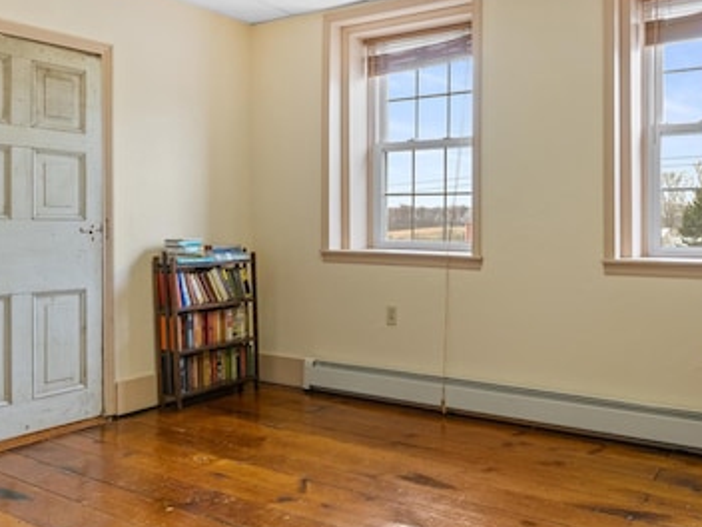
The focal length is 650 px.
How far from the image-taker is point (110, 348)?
153 inches

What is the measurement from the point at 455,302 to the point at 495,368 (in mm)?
442

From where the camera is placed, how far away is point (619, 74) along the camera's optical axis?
314 cm

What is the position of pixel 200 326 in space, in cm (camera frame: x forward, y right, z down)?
(413, -89, 38)

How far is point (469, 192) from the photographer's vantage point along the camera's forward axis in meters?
3.84

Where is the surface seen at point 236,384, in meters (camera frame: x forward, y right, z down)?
(4.41, -0.73, 0.78)

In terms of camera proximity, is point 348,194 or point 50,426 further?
point 348,194

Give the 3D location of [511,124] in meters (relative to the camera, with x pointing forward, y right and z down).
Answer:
(3.49, 0.89, -0.77)

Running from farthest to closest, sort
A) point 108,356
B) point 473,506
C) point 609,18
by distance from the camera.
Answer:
point 108,356 → point 609,18 → point 473,506

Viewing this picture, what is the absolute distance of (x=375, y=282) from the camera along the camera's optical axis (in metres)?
4.10

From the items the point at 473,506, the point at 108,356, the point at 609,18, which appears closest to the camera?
the point at 473,506

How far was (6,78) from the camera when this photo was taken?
135 inches

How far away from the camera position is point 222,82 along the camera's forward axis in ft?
14.7

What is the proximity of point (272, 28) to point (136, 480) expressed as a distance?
300 cm

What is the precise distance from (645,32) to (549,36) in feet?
1.60

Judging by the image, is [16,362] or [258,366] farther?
[258,366]

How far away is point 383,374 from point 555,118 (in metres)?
1.81

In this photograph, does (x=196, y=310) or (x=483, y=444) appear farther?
(x=196, y=310)

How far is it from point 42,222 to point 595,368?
9.70ft

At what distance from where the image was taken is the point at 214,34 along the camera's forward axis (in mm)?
4391

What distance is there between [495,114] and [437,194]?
664 mm

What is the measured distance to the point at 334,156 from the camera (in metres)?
4.28

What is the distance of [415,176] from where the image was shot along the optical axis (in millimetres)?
4137
